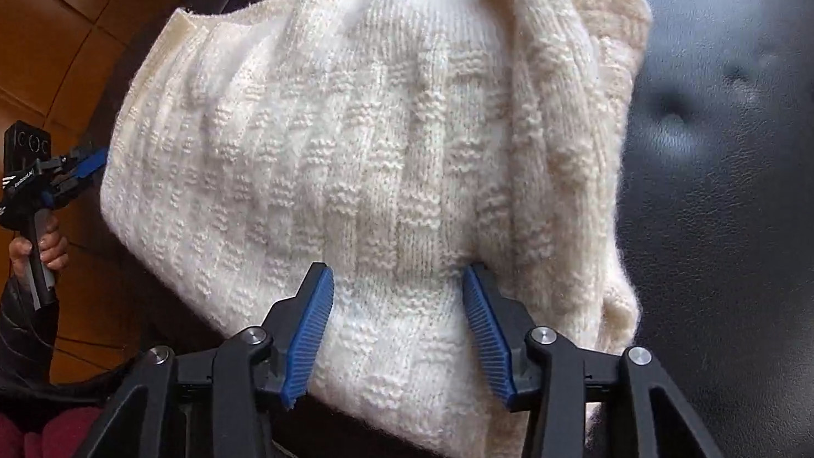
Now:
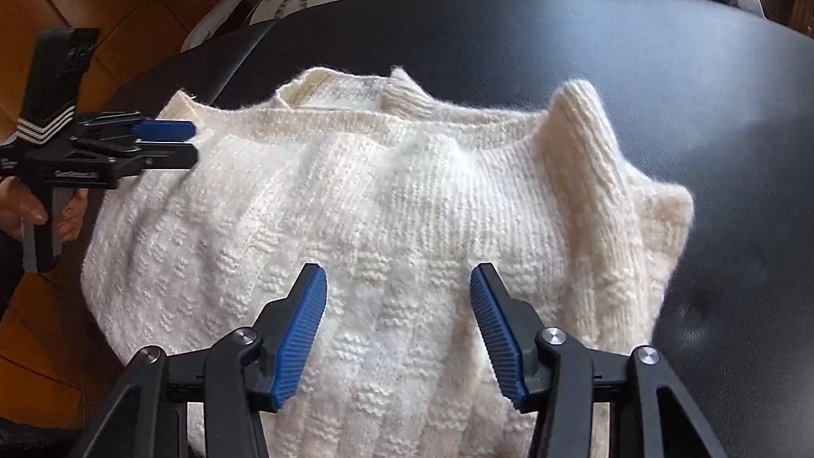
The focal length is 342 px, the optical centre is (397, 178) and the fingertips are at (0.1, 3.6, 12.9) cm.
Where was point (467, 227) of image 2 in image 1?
[419, 32]
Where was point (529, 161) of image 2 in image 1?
out of view
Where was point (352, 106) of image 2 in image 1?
out of view
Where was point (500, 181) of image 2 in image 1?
[454, 0]
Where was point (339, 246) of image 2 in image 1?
[313, 74]
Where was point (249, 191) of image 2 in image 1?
[237, 60]
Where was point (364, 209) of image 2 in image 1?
[335, 43]
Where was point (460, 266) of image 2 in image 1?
[415, 63]
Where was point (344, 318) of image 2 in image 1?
[313, 127]
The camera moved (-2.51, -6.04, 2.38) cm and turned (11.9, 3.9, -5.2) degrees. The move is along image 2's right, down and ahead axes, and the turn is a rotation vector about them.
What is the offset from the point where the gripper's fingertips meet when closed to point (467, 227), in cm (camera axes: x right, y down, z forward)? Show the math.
In image 1: (419, 32)
Lens distortion: too large to triangulate
Depth ≈ 13.9 cm
Right of the camera = (x - centre x) * depth / focal length = (467 - 397) * 13.9 / 342 = 2.8 cm
Down from the camera = (y - centre y) * depth / focal length = (227 - 178) * 13.9 / 342 = 2.0 cm
From the fingertips = (right, down, depth) - fingertips = (2.8, 2.0, 13.9) - (0.1, 3.6, 12.9) = (2.7, -1.6, 1.0) cm
Between the fingers? maybe
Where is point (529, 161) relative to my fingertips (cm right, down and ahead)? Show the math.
In image 1: out of view, so can't triangulate
Depth ≈ 15.4 cm
Right of the camera ≈ 6.3 cm
Down from the camera ≈ -0.8 cm
From the fingertips = (right, down, depth) - fingertips = (6.3, -0.8, 15.4) - (0.1, 3.6, 12.9) = (6.2, -4.4, 2.5) cm
Between the fingers? no
